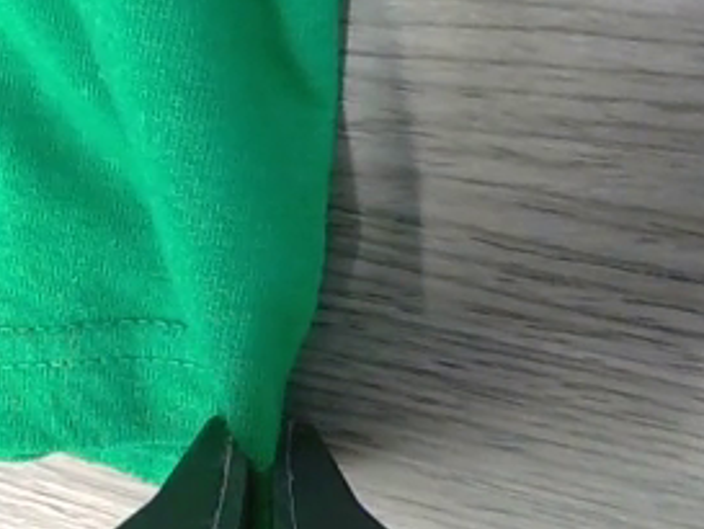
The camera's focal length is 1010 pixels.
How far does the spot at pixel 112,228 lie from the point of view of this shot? I'd say 14.3 centimeters.
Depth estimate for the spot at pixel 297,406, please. I'd estimate 14.8 centimeters.
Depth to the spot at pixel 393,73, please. The spot at pixel 393,73 sits about 12.2 centimeters away.
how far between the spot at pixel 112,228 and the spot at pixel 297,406 3.7 centimeters
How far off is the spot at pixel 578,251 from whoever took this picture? Around 12.1 centimeters.
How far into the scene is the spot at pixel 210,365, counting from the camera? Around 13.4 centimeters.
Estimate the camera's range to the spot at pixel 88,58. Around 13.3 centimeters.
